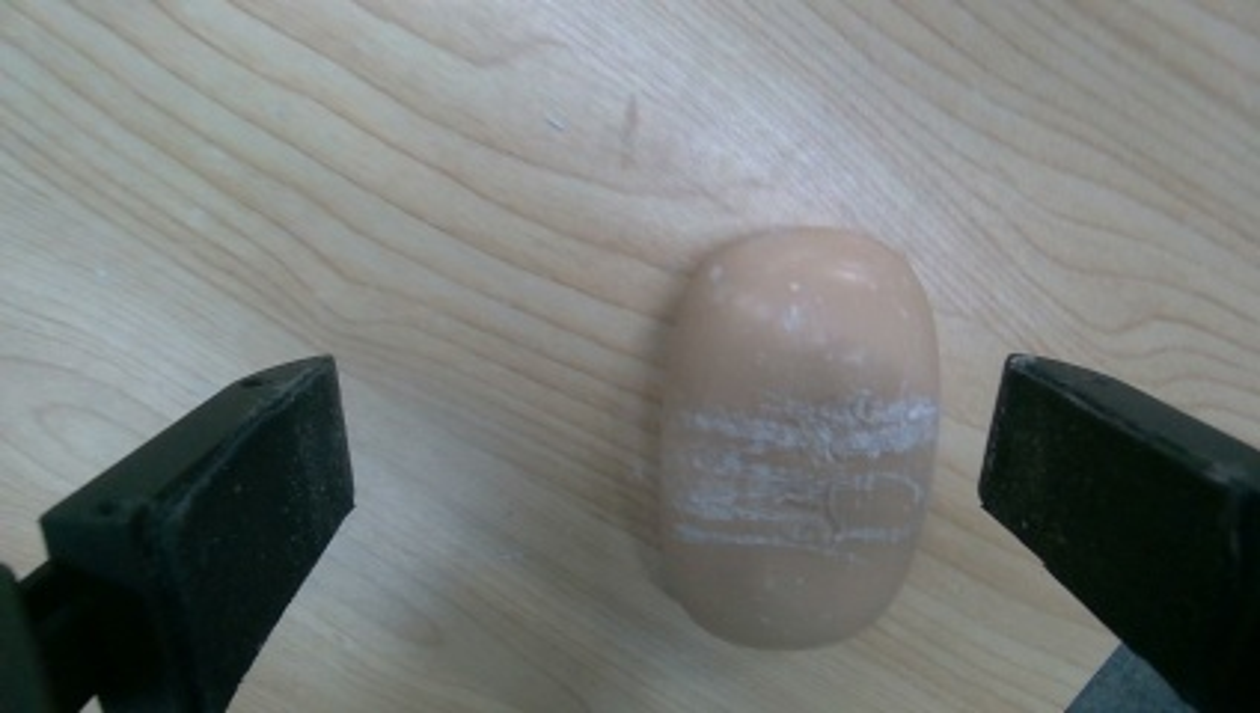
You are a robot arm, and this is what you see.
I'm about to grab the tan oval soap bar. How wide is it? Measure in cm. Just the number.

5.5

